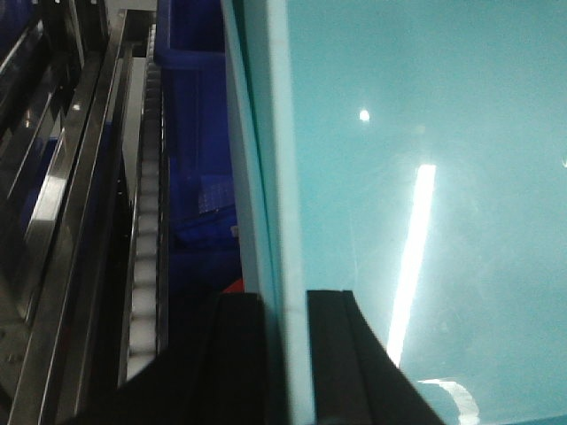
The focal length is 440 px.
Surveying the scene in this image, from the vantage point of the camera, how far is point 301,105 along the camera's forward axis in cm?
21.7

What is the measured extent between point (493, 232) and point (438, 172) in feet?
0.13

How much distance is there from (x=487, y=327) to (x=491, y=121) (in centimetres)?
10.0

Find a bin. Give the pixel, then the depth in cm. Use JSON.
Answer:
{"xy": [425, 177], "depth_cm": 21.3}

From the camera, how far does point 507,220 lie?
0.704ft

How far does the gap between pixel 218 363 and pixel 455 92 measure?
190mm

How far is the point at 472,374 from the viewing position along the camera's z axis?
0.20 m

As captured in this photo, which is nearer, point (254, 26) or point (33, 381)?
point (254, 26)

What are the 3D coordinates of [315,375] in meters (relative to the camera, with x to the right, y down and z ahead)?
(0.008, 0.033, 0.080)

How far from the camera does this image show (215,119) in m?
0.59

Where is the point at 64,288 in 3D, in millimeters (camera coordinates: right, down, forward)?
(-206, 94, 434)

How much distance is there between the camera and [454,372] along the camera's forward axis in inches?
7.71

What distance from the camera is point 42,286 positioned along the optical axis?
16.90 inches

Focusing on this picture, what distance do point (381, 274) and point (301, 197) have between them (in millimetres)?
50

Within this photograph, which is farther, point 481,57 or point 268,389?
point 481,57

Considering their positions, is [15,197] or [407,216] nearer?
[407,216]

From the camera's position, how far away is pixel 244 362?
0.285ft

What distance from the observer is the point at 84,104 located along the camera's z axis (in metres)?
0.65
